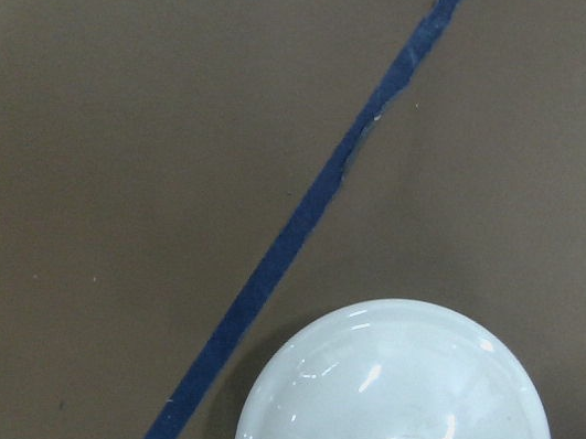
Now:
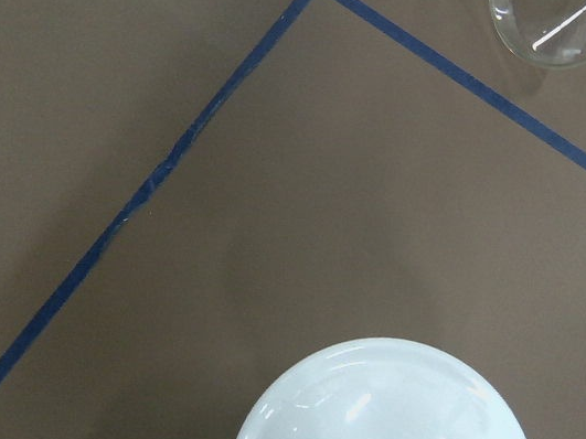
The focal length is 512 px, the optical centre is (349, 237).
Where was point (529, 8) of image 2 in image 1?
out of view
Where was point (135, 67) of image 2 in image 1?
out of view
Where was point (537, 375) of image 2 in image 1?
out of view
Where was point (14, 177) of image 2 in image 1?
[172, 53]
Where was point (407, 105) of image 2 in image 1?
out of view
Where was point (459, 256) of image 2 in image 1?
out of view
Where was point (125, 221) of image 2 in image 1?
[372, 121]
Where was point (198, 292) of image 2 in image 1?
[507, 236]
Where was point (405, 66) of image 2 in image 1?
out of view
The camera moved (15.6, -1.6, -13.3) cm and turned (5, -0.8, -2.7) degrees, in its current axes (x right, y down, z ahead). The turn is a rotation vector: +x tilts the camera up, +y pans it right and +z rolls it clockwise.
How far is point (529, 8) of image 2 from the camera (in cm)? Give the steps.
Same point in image 1: out of view, so can't triangulate
Depth: about 35.5 cm
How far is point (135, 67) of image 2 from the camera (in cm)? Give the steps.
Same point in image 1: out of view, so can't triangulate
Depth: about 34.3 cm
